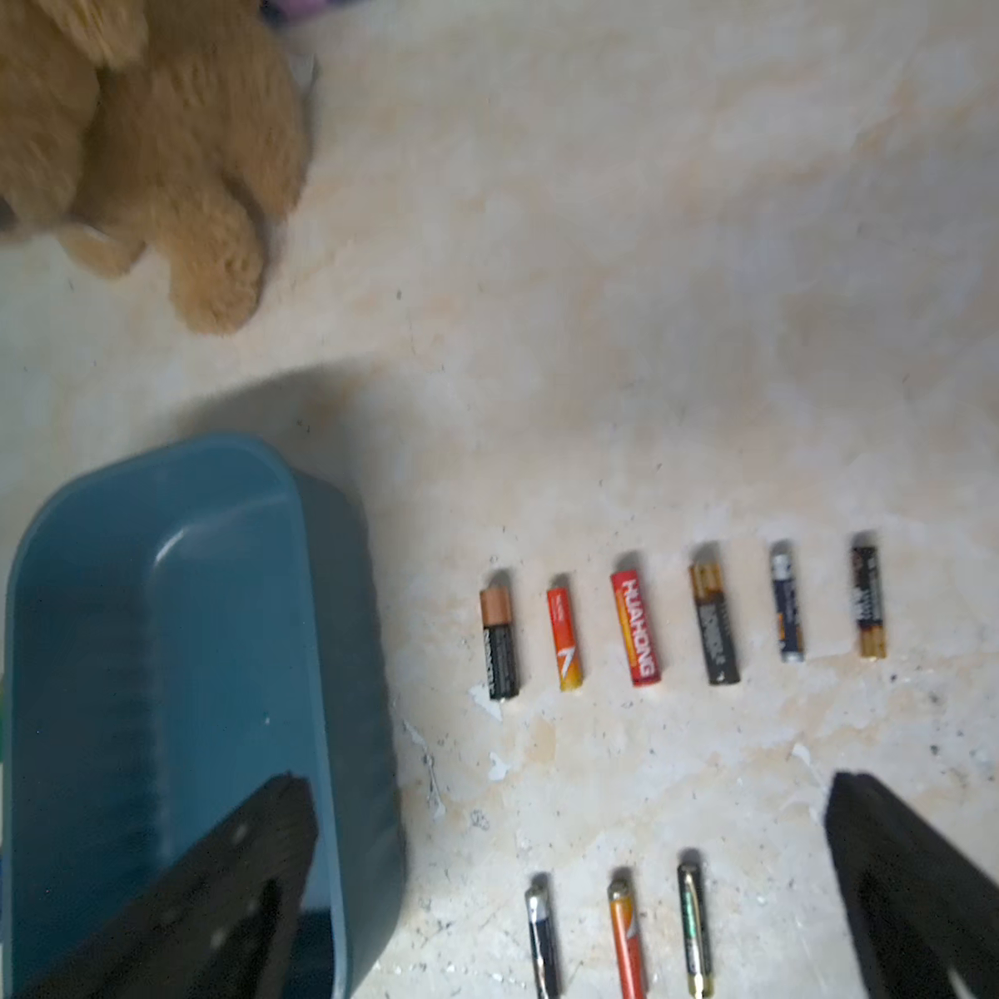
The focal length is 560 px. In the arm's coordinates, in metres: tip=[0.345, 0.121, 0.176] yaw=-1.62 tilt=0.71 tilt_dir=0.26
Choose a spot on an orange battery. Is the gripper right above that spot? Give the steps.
Orange battery: pixel (559, 605)
Spot straight below the gripper: (651, 690)
Gap right in the image ≈ -0.040 m
Gap up in the image ≈ 0.035 m
Image right, in the arm's axes = (cos(yaw), sin(yaw)) = (cos(-1.62), sin(-1.62)) = (-0.049, -0.999)
Image up, in the arm's axes = (-sin(yaw), cos(yaw)) = (0.999, -0.049)
Move = gap right · image right + gap up · image up = -0.040 · (-0.049, -0.999) + 0.035 · (0.999, -0.049) = (0.037, 0.038) m
Target = tip + move = (0.345, 0.121) + (0.037, 0.038) = (0.382, 0.159) m
Distance to move = √(0.037² + 0.038²) = 0.053 m
Lined up (within 0.02 m)? 0.053 ≥ 0.02, so no
